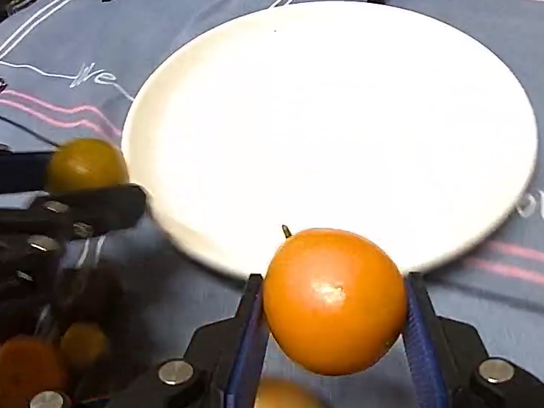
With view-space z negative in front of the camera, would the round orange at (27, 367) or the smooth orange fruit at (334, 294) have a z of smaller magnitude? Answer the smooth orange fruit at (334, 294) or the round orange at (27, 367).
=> The smooth orange fruit.
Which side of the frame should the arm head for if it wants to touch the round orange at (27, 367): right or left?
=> Left.
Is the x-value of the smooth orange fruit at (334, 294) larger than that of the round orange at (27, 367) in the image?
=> Yes.
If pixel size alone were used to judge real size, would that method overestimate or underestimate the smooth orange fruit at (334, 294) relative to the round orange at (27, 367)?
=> Overestimate.
